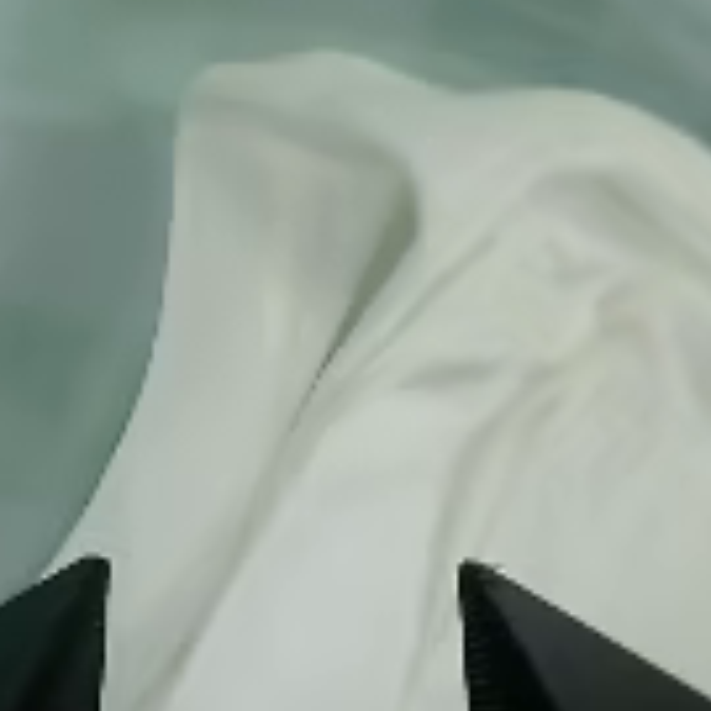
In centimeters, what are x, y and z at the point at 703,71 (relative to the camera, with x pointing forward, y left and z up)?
(30.8, -8.3, 6.8)

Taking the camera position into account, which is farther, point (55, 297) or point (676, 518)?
point (676, 518)

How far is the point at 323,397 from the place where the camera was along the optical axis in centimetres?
29.1

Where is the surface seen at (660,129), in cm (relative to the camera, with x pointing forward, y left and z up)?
(31.1, -7.3, 5.4)

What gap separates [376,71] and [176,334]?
0.228 ft

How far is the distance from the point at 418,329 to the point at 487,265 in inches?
0.87

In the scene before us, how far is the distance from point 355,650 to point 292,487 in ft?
0.17

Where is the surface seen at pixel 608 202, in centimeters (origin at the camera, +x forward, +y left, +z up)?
(31.0, -6.1, 3.7)

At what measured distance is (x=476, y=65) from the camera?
278mm

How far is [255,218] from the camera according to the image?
0.27 m

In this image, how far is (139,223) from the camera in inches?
9.94

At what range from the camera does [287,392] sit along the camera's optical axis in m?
0.28

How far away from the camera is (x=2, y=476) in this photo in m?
0.26

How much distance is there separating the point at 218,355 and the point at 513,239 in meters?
0.08

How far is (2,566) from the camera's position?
26.3 cm

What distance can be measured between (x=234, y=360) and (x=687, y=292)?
127mm

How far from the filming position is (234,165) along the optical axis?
0.862 ft

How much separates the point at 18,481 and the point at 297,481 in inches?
2.63

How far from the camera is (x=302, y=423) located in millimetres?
290
